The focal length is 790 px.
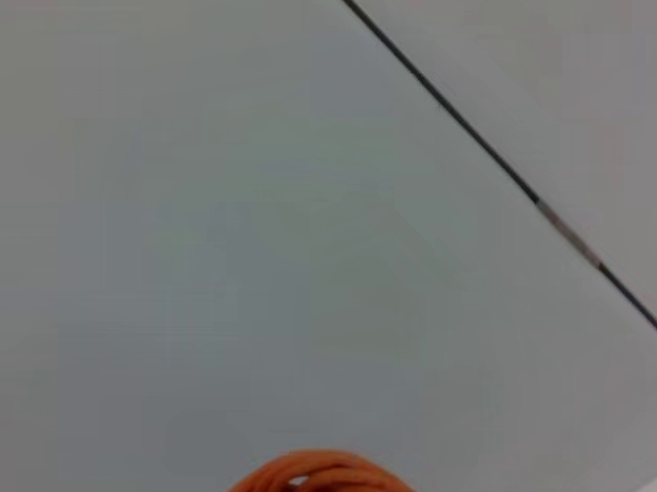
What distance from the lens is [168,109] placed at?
1.262 feet

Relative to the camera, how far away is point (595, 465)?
0.441 m

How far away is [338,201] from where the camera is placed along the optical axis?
15.53 inches

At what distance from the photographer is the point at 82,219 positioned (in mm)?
407

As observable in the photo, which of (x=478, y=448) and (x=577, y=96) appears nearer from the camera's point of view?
(x=577, y=96)

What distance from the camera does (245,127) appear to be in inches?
15.16

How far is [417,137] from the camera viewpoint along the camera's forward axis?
0.380 metres

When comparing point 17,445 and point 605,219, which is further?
point 17,445

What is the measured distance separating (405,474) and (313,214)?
6.43 inches

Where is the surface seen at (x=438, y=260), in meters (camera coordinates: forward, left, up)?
(0.402, -0.055, -0.007)

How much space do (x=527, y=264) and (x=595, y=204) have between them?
0.044 meters

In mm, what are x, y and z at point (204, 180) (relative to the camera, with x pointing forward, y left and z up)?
(396, 62, 33)

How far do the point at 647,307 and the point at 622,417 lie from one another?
0.067 meters

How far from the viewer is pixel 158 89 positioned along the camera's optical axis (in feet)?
1.252

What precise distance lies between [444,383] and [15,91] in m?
0.263

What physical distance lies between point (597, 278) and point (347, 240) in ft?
0.410

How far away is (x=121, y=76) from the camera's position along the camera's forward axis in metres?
0.380

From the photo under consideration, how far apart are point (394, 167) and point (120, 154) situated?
13.5cm

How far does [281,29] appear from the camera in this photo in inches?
14.45

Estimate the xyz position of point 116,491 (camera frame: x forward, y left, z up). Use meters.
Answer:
(0.465, 0.124, -0.144)
